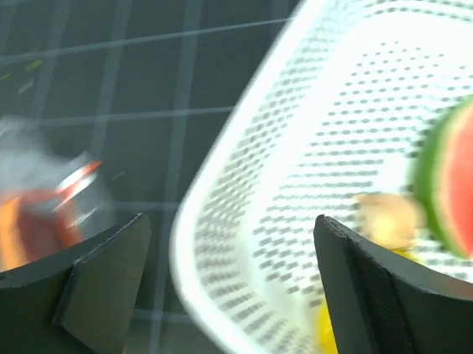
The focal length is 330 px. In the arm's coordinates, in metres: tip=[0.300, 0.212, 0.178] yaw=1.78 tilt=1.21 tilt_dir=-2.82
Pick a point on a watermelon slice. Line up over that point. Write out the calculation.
Watermelon slice: at (460, 155)
Going straight down, the gripper lands at: (281, 260)
Gap right in the image ≈ 0.141 m
Gap up in the image ≈ 0.067 m
Image right, in the arm's axes = (cos(yaw), sin(yaw)) = (cos(1.78), sin(1.78)) = (-0.208, 0.978)
Image up, in the arm's axes = (-sin(yaw), cos(yaw)) = (-0.978, -0.208)
Move = gap right × image right + gap up × image up = 0.141 × (-0.208, 0.978) + 0.067 × (-0.978, -0.208) = (-0.095, 0.124) m
New position = tip + move = (0.300, 0.212) + (-0.095, 0.124) = (0.205, 0.336) m
Distance to move = √((-0.095)² + 0.124²) = 0.156 m
Lined up already (within 0.02 m)? 0.156 ≥ 0.02, so no
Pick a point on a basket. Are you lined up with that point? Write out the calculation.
Basket: at (333, 115)
Going straight down, the gripper lands at: (281, 260)
Gap right in the image ≈ 0.056 m
Gap up in the image ≈ 0.135 m
Image right, in the arm's axes = (cos(yaw), sin(yaw)) = (cos(1.78), sin(1.78)) = (-0.208, 0.978)
Image up, in the arm's axes = (-sin(yaw), cos(yaw)) = (-0.978, -0.208)
Move = gap right × image right + gap up × image up = 0.056 × (-0.208, 0.978) + 0.135 × (-0.978, -0.208) = (-0.144, 0.027) m
New position = tip + move = (0.300, 0.212) + (-0.144, 0.027) = (0.156, 0.239) m
Distance to move = √((-0.144)² + 0.027²) = 0.147 m
Lined up (within 0.02 m)? 0.147 ≥ 0.02, so no
